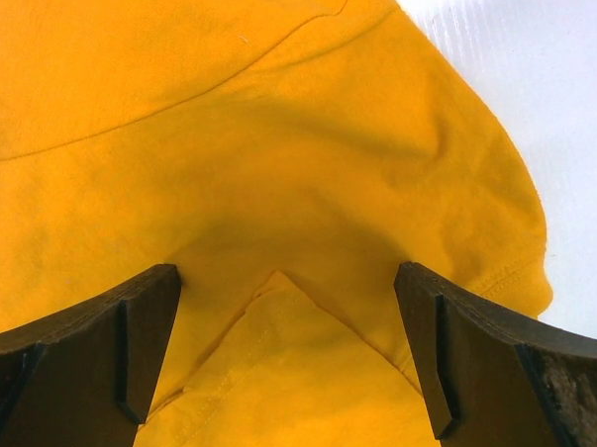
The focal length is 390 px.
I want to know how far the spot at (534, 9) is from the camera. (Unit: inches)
around 5.8 in
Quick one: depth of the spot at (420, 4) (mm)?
around 143 mm
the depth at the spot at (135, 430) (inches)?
around 4.4 in
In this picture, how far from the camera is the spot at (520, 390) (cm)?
around 6.7 cm
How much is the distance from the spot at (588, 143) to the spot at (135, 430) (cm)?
around 20.2 cm
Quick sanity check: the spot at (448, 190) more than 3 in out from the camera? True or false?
true
